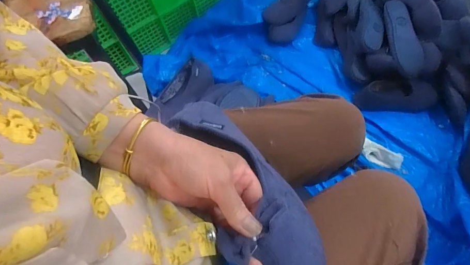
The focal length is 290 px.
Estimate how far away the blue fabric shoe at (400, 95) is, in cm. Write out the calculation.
Opposite edges: (352, 95), (438, 95)
Physical span across the view: about 26.9 cm
Span in the image = 438 - 352 = 86 px
Distance from the camera = focal length * physical span / span in the image = 290 * 26.9 / 86 = 90.7 cm
